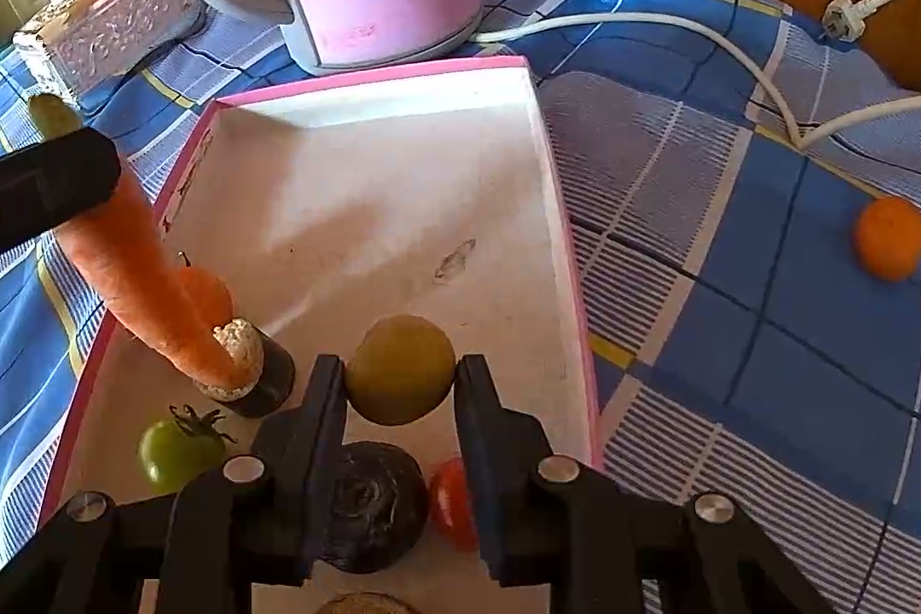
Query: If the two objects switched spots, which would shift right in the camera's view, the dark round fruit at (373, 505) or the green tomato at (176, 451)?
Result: the green tomato
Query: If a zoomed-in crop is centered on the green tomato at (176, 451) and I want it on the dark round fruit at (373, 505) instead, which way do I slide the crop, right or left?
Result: right
